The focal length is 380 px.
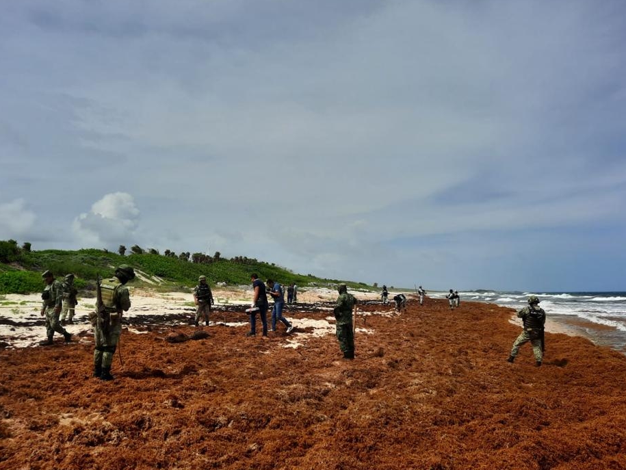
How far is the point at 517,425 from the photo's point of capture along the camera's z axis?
6646 mm

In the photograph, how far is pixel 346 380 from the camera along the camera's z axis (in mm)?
9012

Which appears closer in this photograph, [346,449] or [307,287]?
[346,449]

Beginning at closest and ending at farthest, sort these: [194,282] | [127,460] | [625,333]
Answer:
[127,460] → [625,333] → [194,282]

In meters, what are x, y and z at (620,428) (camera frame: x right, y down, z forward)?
(5.21, 3.29, 6.26)

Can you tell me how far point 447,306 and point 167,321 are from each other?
3594 cm

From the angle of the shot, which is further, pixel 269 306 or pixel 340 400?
pixel 269 306

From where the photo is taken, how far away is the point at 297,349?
1247 cm

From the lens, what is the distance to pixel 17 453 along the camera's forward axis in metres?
4.93

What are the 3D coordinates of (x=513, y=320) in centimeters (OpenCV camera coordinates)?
(1555, 670, 2899)

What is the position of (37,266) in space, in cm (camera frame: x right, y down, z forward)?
(-2828, 332, 3868)

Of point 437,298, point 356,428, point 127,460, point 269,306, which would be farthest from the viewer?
point 437,298

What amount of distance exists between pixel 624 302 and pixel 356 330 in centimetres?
8037

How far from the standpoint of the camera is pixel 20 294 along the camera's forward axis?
80.5ft

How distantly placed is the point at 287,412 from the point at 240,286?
51222 mm

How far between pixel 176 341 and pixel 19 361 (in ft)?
14.9

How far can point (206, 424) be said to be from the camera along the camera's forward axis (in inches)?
238

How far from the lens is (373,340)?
15431 millimetres

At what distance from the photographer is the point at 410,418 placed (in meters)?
6.75

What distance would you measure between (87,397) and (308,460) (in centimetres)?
452

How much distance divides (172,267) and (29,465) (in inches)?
2307

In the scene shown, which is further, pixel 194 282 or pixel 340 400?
pixel 194 282

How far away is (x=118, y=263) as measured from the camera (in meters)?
53.8
